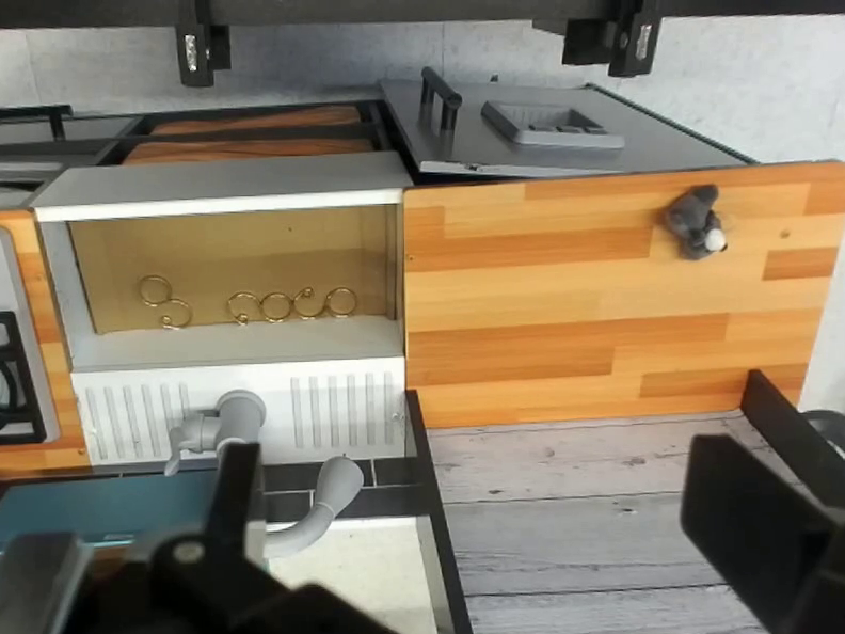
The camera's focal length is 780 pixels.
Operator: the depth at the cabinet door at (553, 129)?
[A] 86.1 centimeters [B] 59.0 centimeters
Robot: [A] 86.1 centimeters
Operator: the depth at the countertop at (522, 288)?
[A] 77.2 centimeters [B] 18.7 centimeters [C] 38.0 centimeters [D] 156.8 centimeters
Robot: [A] 77.2 centimeters
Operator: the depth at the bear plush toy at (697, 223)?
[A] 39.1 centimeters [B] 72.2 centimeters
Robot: [B] 72.2 centimeters
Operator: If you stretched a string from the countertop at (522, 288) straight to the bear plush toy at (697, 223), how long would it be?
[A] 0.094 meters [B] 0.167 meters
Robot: [B] 0.167 meters
